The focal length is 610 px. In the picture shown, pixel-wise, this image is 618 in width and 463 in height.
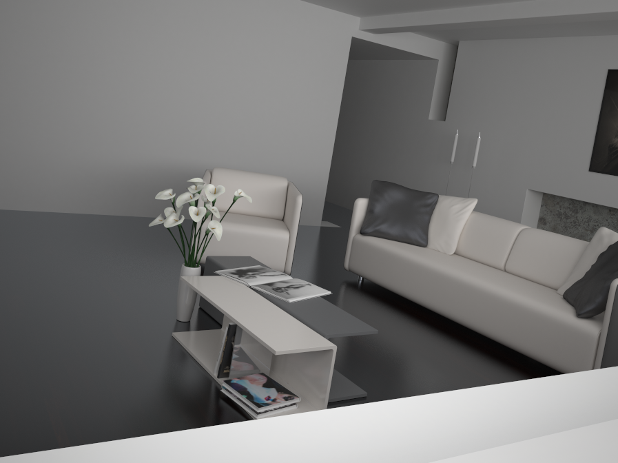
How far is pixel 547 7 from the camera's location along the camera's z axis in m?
4.72

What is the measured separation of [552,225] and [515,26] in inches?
84.8

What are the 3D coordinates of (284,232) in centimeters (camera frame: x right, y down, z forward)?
(-18, 0, 451)

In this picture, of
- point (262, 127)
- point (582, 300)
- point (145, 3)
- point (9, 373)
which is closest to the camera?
point (9, 373)

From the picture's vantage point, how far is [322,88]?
682cm

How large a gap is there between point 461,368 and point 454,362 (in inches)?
3.2

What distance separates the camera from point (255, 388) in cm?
267

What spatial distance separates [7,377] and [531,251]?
10.8ft

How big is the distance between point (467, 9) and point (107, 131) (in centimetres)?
358

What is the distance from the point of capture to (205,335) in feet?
10.7

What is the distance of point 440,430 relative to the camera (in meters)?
0.74

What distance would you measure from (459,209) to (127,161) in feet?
10.5

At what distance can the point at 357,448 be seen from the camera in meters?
0.67

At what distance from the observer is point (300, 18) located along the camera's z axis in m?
6.46

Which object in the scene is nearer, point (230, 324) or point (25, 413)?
point (25, 413)

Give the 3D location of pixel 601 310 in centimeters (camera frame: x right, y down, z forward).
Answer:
(160, 43, 334)

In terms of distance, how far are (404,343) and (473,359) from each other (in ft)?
1.33

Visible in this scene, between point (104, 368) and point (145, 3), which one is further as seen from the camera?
point (145, 3)

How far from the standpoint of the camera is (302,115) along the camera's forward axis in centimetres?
677

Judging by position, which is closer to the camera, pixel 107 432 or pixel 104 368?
pixel 107 432

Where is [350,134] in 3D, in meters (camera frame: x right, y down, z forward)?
(0.63, -1.48, 9.20)

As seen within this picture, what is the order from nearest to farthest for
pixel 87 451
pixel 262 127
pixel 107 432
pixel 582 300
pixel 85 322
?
pixel 87 451
pixel 107 432
pixel 85 322
pixel 582 300
pixel 262 127

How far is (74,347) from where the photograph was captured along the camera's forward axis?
2905mm
